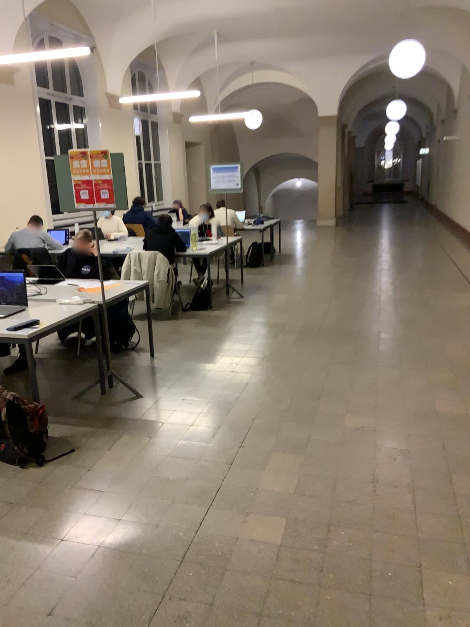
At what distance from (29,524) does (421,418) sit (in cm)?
249

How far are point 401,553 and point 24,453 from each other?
7.09ft

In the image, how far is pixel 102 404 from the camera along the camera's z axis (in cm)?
389

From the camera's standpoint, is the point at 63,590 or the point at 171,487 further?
the point at 171,487

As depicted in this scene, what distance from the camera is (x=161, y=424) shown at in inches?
140

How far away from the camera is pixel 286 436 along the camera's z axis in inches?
131

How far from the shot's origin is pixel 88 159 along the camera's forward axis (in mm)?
3758

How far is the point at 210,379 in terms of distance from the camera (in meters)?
4.31

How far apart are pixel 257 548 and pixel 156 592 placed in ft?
1.58

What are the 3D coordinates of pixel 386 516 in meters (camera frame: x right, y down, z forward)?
(0.74, 1.02, 2.52)

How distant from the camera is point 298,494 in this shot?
2.71 m

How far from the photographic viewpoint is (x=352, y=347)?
16.1 feet

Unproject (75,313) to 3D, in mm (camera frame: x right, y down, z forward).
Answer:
(-1129, 49, 3703)

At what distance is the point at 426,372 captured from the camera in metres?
4.32

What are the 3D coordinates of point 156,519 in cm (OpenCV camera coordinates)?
(-38, 104, 254)

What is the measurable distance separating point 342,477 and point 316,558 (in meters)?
0.66

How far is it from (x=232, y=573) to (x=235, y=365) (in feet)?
8.19

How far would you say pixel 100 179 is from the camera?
380 cm

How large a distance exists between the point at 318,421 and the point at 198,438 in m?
0.82
